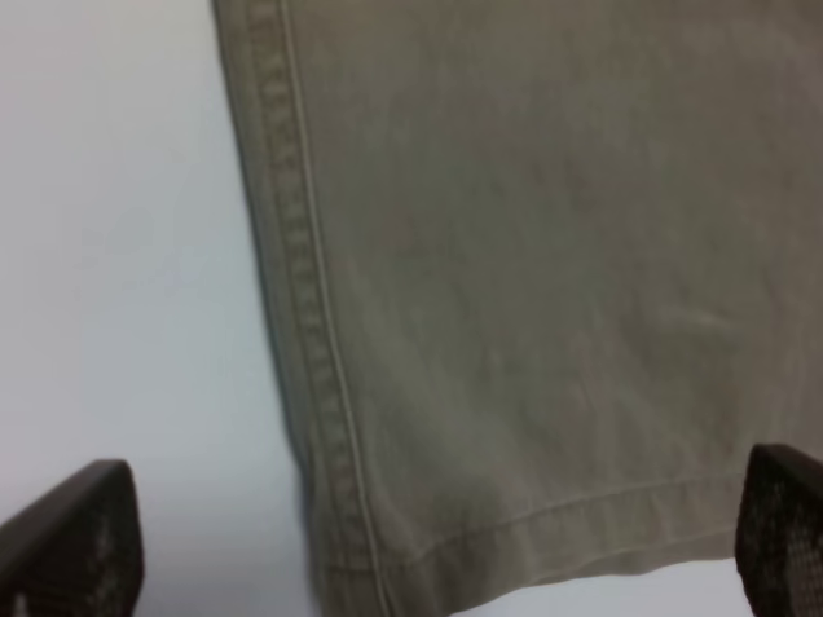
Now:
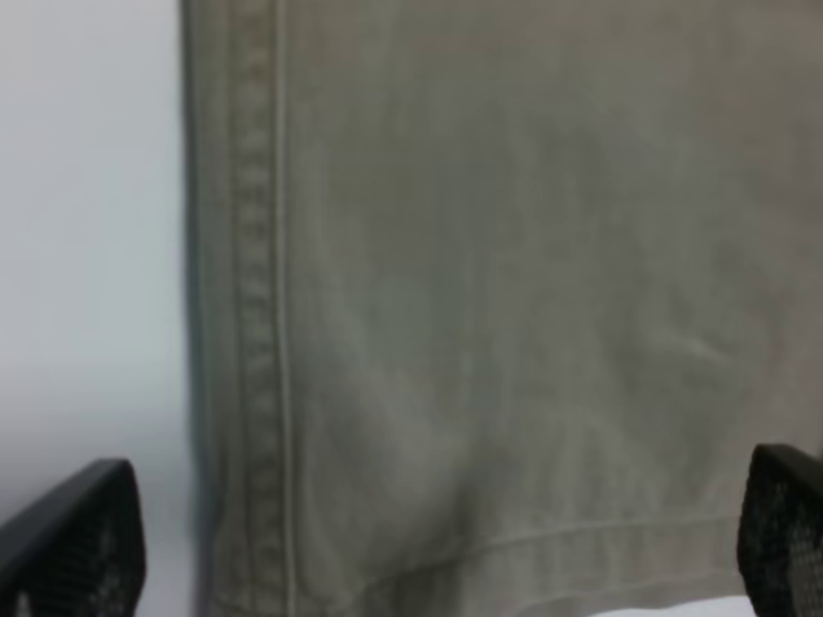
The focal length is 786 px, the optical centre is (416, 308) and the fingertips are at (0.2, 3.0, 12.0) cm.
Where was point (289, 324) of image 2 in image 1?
[339, 340]
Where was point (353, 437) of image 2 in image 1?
[404, 424]
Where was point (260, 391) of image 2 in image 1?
[327, 395]
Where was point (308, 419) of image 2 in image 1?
[365, 414]
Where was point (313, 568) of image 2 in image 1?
[387, 529]
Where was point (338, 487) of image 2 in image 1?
[398, 464]
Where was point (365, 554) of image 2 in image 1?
[430, 517]
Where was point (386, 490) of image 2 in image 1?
[438, 465]
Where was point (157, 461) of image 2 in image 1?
[260, 458]
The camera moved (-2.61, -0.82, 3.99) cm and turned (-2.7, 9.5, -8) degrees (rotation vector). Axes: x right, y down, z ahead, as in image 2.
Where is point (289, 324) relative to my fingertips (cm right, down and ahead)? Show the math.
Match in image 1: (339, 340)
Lens distortion: small
Corrected for the turn = (339, 340) rotated by (2.7, -9.5, 8) degrees = (203, 283)
Disparity in x = 203 - 289 = -86 px
Pixels from centre = 203 - 416 = -213 px
Depth = (focal length * move right - pixels from centre * move ahead) / disparity = (786 * (-2.61) - (-213) * 3.99) / (-86) = (-2051.46 - (-849.87)) / (-86) = -1201.59 / (-86) = 14.0 cm
Right of the camera = (x - centre x) * depth / focal length = (289 - 416) * 14.0 / 786 = -2.3 cm
Down from the camera = (y - centre y) * depth / focal length = (324 - 308) * 14.0 / 786 = 0.3 cm
Offset = (right, down, depth) - fingertips = (-2.3, 0.3, 14.0) - (0.2, 3.0, 12.0) = (-2.5, -2.7, 2.0) cm
Would closing now pinch that exact spot? no
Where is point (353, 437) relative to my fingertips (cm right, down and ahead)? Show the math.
Match in image 1: (404, 424)
Lens distortion: small
Corrected for the turn = (404, 424) rotated by (2.7, -9.5, 8) degrees = (259, 376)
Disparity in x = 259 - 353 = -94 px
Pixels from centre = 259 - 416 = -157 px
Depth = (focal length * move right - pixels from centre * move ahead) / disparity = (786 * (-2.61) - (-157) * 3.99) / (-94) = (-2051.46 - (-626.43)) / (-94) = -1425.03 / (-94) = 15.2 cm
Right of the camera = (x - centre x) * depth / focal length = (353 - 416) * 15.2 / 786 = -1.2 cm
Down from the camera = (y - centre y) * depth / focal length = (437 - 308) * 15.2 / 786 = 2.5 cm
Offset = (right, down, depth) - fingertips = (-1.2, 2.5, 15.2) - (0.2, 3.0, 12.0) = (-1.4, -0.5, 3.2) cm
Would closing now pinch that exact spot? no
